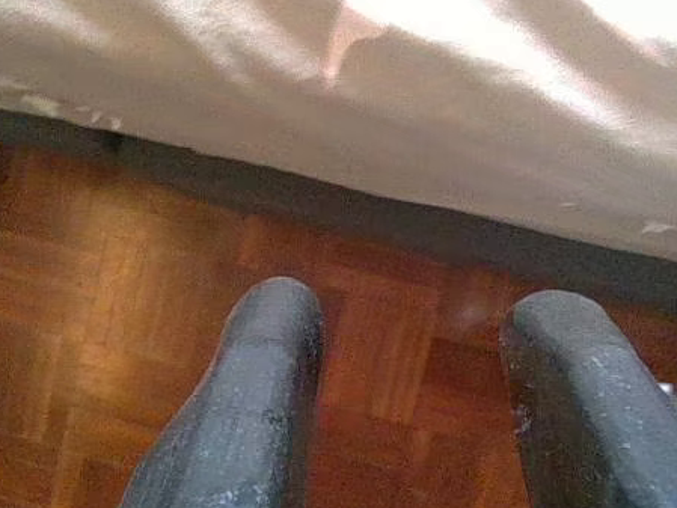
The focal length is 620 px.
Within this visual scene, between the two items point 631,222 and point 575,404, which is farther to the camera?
point 631,222

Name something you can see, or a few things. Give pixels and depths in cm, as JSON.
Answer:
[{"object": "wooden parquet floor", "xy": [18, 333], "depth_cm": 81.5}]

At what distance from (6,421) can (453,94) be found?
2.628 ft

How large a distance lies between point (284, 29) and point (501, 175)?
11.7 cm

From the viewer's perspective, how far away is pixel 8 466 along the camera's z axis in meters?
0.81

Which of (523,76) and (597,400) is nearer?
(597,400)

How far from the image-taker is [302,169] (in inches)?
14.11

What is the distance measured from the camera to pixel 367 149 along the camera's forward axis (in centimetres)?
30.2

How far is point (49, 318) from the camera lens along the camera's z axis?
2.648ft

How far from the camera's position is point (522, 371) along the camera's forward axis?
91 millimetres

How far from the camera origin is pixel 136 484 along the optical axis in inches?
2.41

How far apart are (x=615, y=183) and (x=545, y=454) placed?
0.22 meters

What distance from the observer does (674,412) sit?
63 mm

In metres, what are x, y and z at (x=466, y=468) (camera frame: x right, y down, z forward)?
(0.156, 0.262, 0.722)

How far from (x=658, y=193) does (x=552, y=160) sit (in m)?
0.05

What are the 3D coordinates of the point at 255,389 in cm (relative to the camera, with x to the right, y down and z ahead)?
(-0.9, 1.5, 6.6)

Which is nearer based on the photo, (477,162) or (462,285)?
(477,162)

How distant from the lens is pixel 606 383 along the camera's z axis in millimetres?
66
